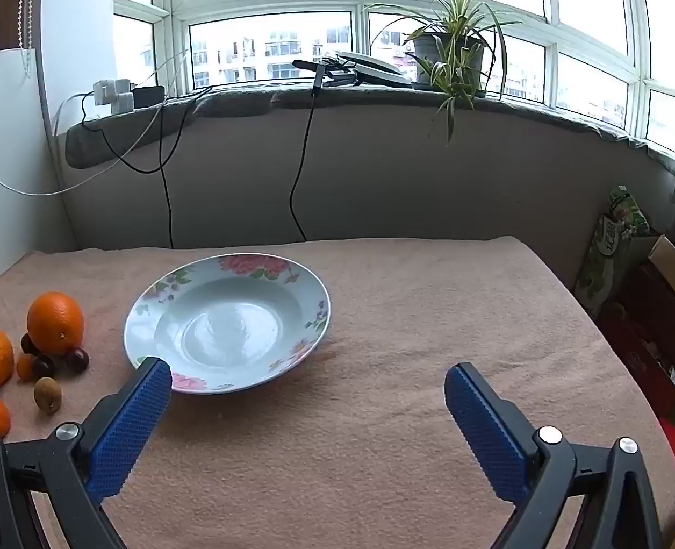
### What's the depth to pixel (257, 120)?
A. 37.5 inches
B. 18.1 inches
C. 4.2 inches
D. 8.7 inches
B.

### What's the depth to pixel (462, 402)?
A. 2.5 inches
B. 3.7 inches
B.

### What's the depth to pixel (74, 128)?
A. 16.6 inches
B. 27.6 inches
A.

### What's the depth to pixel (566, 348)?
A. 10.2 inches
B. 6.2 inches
A.

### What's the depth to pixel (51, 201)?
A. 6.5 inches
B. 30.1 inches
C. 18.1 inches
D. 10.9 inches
C.

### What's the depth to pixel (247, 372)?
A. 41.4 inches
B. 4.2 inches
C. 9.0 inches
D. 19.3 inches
C.

